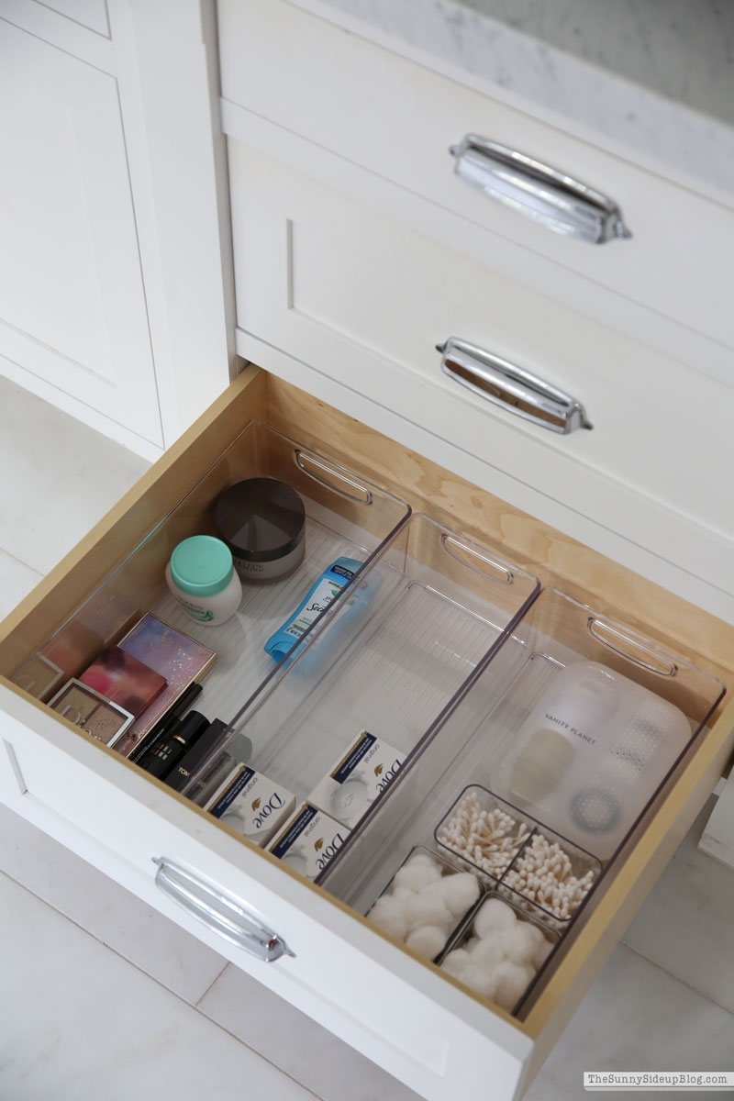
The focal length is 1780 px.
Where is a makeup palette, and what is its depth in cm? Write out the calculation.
Position in the image: (165, 662)
Opposite edges: (128, 755), (174, 628)
Size in pixels = sqrt((174 - 128)**2 + (755 - 628)**2) = 135 px
Actual size ~ 10.2 cm
Depth = focal length * actual size / size in pixels = 1780 * 10.2 / 135 = 134.5 cm
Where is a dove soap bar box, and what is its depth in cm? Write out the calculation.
Position in the image: (357, 778)
Opposite edges: (327, 813), (387, 744)
Size in pixels = sqrt((387 - 327)**2 + (813 - 744)**2) = 91 px
Actual size ~ 6.7 cm
Depth = focal length * actual size / size in pixels = 1780 * 6.7 / 91 = 131.1 cm
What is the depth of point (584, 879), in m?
1.242
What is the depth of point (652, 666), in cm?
132.5
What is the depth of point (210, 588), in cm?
133.9
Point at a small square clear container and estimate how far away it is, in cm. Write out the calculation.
Position in the image: (468, 937)
Opposite edges: (458, 925), (545, 969)
Size in pixels = sqrt((545 - 458)**2 + (969 - 925)**2) = 97 px
Actual size ~ 6.7 cm
Depth = focal length * actual size / size in pixels = 1780 * 6.7 / 97 = 122.9 cm
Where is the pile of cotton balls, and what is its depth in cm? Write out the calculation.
Position in the image: (425, 903)
Opposite edges: (385, 931), (470, 872)
Size in pixels = sqrt((470 - 385)**2 + (931 - 872)**2) = 103 px
Actual size ~ 7.2 cm
Depth = focal length * actual size / size in pixels = 1780 * 7.2 / 103 = 124.4 cm
